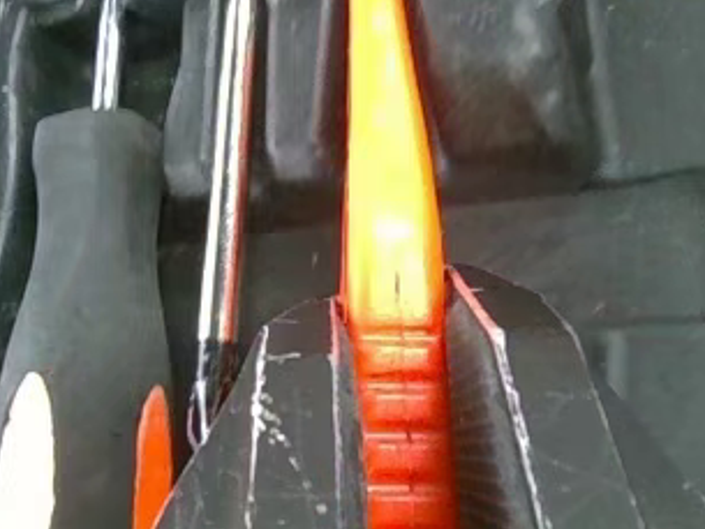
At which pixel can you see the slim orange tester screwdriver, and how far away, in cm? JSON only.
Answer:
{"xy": [384, 130], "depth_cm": 11.0}

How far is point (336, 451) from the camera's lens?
6.7 cm

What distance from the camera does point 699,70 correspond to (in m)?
0.12

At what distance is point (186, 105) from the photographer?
0.13 metres

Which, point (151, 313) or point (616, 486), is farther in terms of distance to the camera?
point (151, 313)

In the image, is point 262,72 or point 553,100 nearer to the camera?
point 553,100

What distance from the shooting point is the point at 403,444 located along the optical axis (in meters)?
0.09

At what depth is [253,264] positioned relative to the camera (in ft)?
0.42

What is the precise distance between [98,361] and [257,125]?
40mm

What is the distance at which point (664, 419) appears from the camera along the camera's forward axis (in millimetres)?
105

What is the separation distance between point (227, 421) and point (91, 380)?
0.05 metres

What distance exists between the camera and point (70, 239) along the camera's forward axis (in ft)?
0.40

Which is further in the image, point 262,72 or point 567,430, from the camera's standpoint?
point 262,72

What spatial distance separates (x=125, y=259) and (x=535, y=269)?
54mm

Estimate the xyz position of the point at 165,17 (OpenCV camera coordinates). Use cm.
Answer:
(-2.9, -3.8, 13.9)

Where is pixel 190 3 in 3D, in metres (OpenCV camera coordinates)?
(-0.024, -0.039, 0.135)

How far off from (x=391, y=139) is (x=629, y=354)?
0.04m

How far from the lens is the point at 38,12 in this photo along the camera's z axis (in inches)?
5.64
